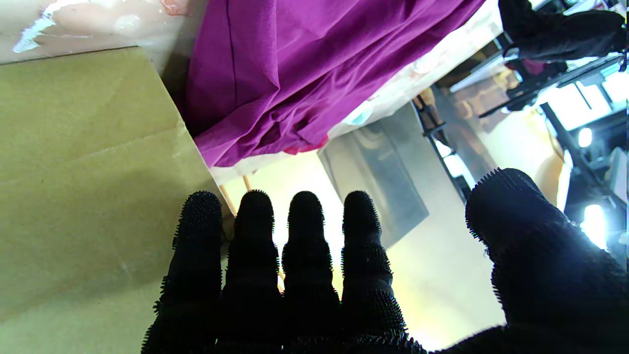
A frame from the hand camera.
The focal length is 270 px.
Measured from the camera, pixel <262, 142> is 15.6 inches away.
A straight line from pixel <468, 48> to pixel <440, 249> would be 25.9 inches long.
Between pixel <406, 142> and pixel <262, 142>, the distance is 30.7 inches.
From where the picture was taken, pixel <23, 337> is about 3.9 inches away.
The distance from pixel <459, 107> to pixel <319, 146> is 54.8 inches.
